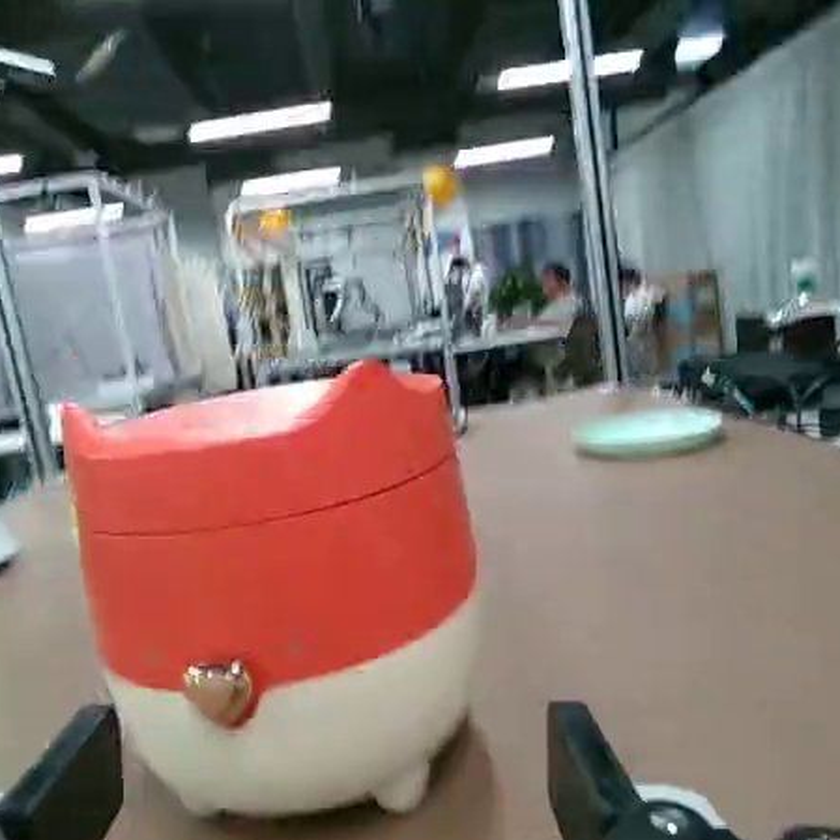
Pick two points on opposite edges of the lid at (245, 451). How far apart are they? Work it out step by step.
Real size ≈ 15.1 cm
Edges: (70, 478), (448, 421)
Apparent size = sqrt((448 - 70)^2 + (478 - 421)^2) = 382 px
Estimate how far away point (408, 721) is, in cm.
28.5
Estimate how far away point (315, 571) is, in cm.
25.8
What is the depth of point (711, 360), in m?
1.20
